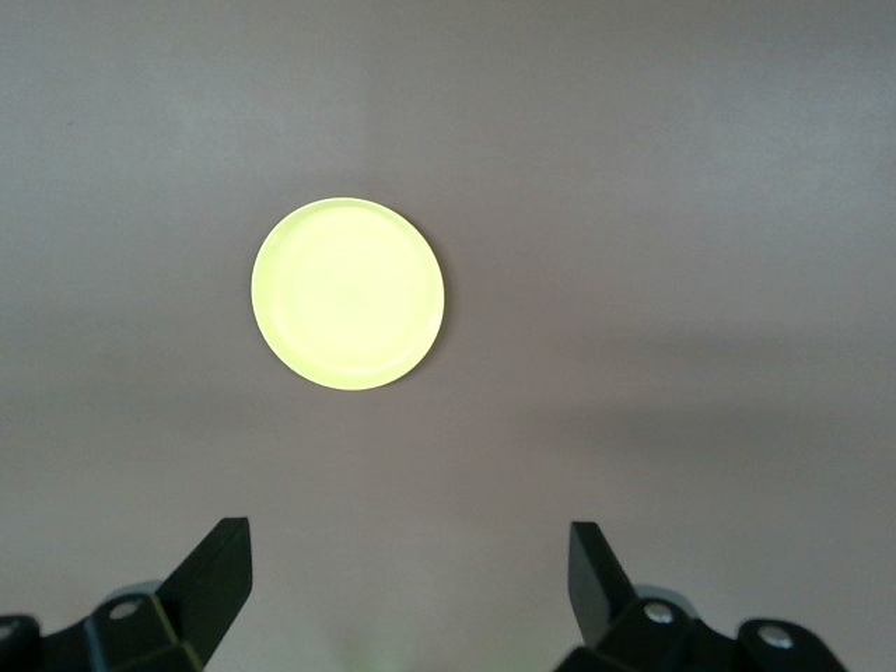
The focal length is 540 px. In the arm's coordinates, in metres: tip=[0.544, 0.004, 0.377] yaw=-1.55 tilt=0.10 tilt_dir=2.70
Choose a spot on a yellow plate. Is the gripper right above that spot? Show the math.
Yellow plate: pixel (346, 276)
Where the gripper would land: (454, 319)
Error right in the picture ≈ -0.104 m
Error up in the picture ≈ 0.044 m
Picture right, in the arm's axes = (cos(yaw), sin(yaw)) = (cos(-1.55), sin(-1.55)) = (0.021, -1.000)
Picture up, in the arm's axes = (-sin(yaw), cos(yaw)) = (1.000, 0.021)
Move = error right × picture right + error up × picture up = -0.104 × (0.021, -1.000) + 0.044 × (1.000, 0.021) = (0.042, 0.105) m
Goal = tip + move = (0.544, 0.004) + (0.042, 0.105) = (0.586, 0.109) m
Length of the move = √(0.042² + 0.105²) = 0.113 m
Lined up (within 0.02 m)? 0.113 ≥ 0.02, so no
